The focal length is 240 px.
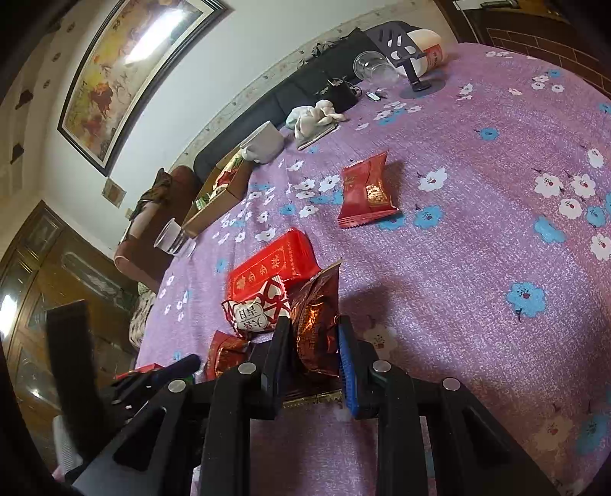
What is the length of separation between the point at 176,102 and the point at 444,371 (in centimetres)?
186.9

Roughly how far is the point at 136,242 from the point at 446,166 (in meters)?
1.399

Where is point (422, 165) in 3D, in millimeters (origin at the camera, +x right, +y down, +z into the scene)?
(106, -81, 181)

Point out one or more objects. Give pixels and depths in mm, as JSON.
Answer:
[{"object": "brown foil packet", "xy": [317, 324], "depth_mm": 107}, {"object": "tablecloth", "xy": [477, 267], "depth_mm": 109}]

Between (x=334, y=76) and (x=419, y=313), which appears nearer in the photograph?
(x=419, y=313)

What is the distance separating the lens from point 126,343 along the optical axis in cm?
199.1

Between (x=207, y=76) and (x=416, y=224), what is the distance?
1.651 m

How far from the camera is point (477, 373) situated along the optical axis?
80mm

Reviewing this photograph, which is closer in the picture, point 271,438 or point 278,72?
point 271,438

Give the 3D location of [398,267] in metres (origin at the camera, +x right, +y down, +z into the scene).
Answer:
(0.062, 0.007, 0.146)

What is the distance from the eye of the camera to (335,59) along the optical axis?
92.6 centimetres

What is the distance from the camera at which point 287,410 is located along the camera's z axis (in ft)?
0.431

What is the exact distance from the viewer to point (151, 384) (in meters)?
0.134

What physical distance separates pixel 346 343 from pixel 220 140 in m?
1.504

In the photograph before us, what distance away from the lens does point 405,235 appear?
0.155 metres

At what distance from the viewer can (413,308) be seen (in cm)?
12.4

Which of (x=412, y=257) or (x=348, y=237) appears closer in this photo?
(x=412, y=257)

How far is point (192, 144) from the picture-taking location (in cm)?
148.4
